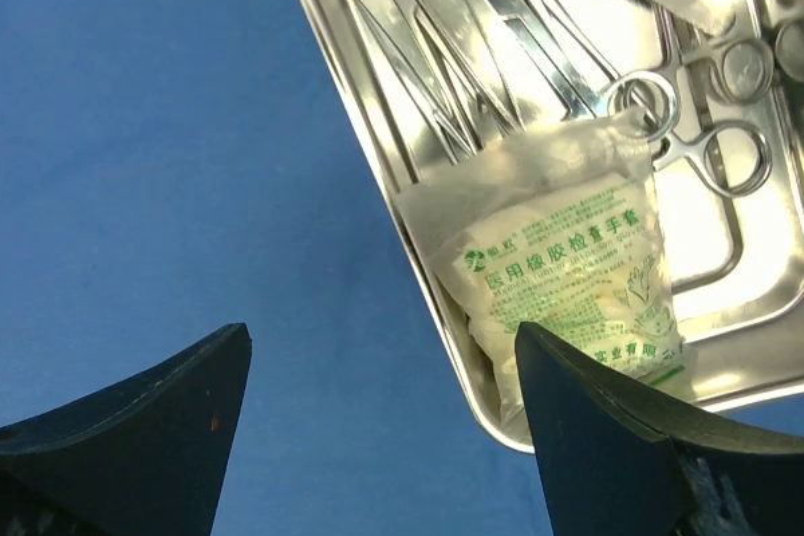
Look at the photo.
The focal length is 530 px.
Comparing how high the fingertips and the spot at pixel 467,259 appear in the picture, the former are lower.
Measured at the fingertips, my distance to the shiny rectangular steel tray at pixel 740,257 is 6.7 inches.
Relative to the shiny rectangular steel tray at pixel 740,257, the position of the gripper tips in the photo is lower.
